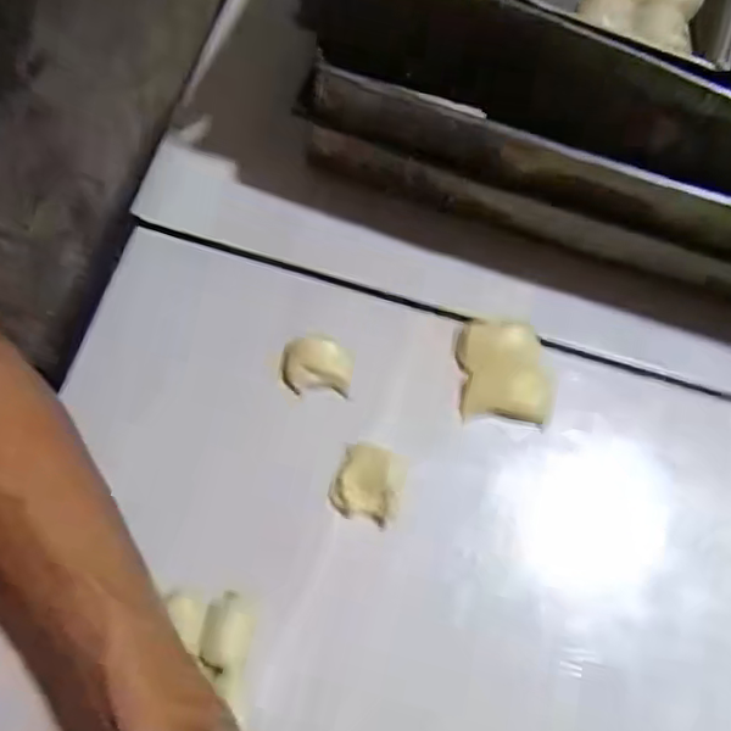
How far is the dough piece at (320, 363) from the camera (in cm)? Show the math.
Opposite edges: (280, 367), (352, 367)
Real size ≈ 4.7 cm
Size in pixels = 352 - 280 = 72 px
Focal length ≈ 700 px
Distance = focal length * real size / size in pixels = 700 * 4.7 / 72 = 45.7 cm
